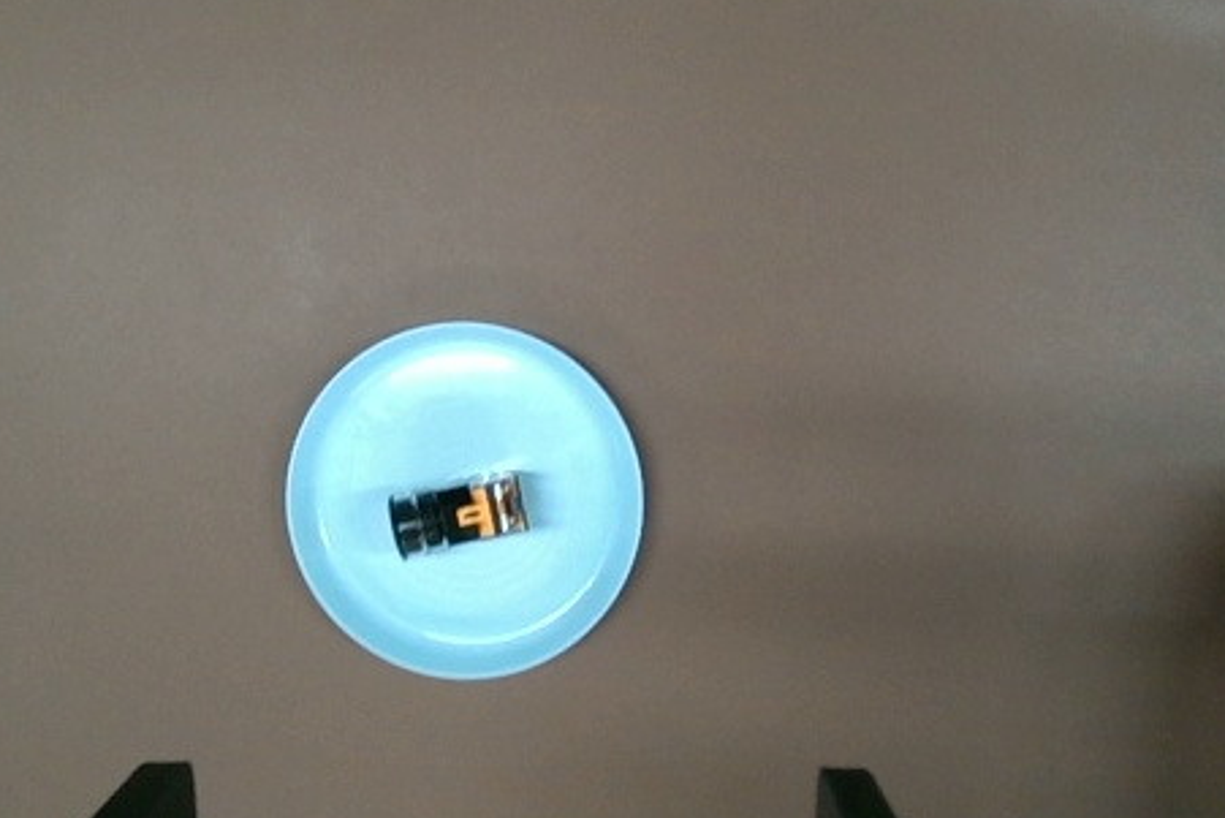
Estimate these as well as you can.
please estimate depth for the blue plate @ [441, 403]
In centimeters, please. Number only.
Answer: 55.1
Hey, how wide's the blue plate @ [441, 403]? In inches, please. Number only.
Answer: 7.3
